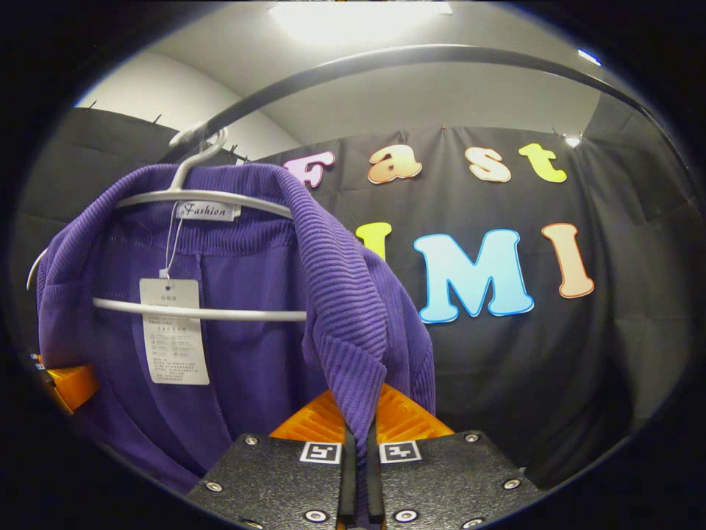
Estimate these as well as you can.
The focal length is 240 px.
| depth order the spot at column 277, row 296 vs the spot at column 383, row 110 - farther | The spot at column 383, row 110. |
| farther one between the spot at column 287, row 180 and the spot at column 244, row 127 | The spot at column 244, row 127. |
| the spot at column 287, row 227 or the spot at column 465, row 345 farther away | The spot at column 465, row 345. |
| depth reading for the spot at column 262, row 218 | 0.158 m. |
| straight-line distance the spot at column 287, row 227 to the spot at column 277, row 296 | 0.055 m. |
